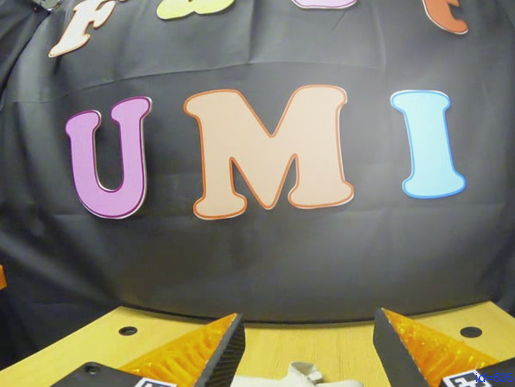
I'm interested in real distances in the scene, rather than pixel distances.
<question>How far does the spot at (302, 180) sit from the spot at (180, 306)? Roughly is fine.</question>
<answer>0.35m</answer>
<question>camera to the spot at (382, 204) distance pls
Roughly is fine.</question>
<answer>0.39m</answer>
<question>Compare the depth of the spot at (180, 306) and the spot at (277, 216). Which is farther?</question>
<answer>the spot at (180, 306)</answer>
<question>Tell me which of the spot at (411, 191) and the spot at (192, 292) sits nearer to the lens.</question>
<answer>the spot at (411, 191)</answer>
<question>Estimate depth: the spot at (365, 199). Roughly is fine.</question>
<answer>0.39m</answer>
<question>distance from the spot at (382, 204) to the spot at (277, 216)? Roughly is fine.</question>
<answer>0.16m</answer>
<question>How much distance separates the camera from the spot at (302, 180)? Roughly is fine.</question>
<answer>0.40m</answer>
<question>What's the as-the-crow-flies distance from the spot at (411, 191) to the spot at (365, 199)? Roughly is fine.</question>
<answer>0.07m</answer>
